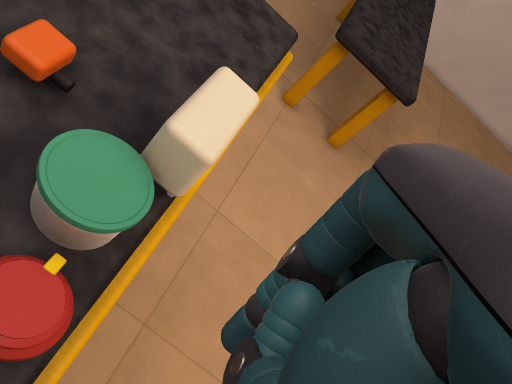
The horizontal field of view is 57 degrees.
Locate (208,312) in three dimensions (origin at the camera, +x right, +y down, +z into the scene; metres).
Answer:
(-0.144, 0.365, 1.414)

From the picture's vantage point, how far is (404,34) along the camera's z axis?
7.389 feet

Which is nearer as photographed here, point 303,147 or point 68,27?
point 68,27

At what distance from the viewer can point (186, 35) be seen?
2.323ft

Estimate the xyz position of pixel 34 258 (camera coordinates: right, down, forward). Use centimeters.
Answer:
(-18.9, 5.7, 39.8)

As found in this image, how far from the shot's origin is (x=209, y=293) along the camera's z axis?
1.449 metres

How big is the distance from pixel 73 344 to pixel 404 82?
1.806 m

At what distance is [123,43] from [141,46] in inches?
1.04

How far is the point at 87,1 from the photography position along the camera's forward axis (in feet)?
2.025

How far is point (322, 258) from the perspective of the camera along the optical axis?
5.51 inches

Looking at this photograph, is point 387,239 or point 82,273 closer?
point 387,239

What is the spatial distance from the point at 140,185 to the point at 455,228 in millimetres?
388

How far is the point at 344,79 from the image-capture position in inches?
107.51

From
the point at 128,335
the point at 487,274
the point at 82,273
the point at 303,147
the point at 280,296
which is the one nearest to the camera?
the point at 487,274

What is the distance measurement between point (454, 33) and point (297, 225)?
2461 mm

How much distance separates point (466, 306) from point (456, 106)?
3.950m

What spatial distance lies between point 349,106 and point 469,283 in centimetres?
262.4

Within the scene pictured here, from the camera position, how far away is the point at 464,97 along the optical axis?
12.226 ft

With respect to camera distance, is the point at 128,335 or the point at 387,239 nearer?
the point at 387,239

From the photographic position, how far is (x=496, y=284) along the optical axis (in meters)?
0.066

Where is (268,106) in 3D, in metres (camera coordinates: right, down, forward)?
(0.057, -0.392, 2.138)

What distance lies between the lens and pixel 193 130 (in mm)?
437

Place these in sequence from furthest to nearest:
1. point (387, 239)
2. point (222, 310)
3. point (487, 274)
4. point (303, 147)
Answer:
point (303, 147), point (222, 310), point (387, 239), point (487, 274)
